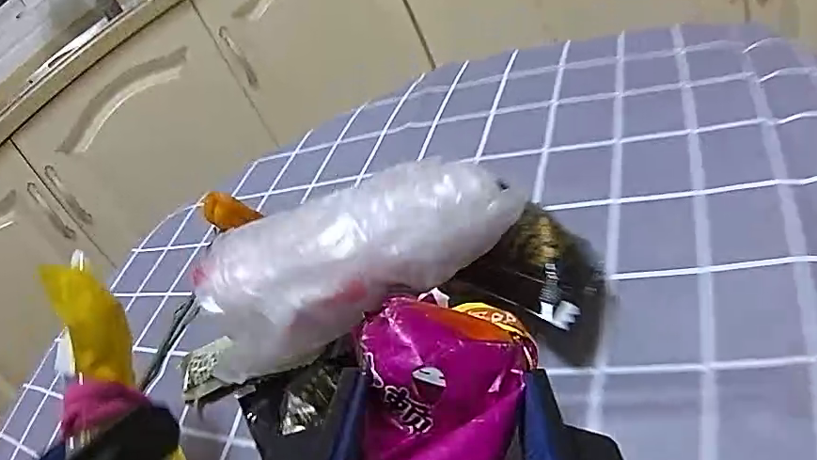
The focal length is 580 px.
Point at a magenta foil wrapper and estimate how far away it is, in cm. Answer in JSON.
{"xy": [443, 403], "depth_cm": 11.1}
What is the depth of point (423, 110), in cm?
33.4
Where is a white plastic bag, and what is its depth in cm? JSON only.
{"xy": [291, 279], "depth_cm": 17.3}
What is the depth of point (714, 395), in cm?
15.0
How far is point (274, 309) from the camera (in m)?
0.175
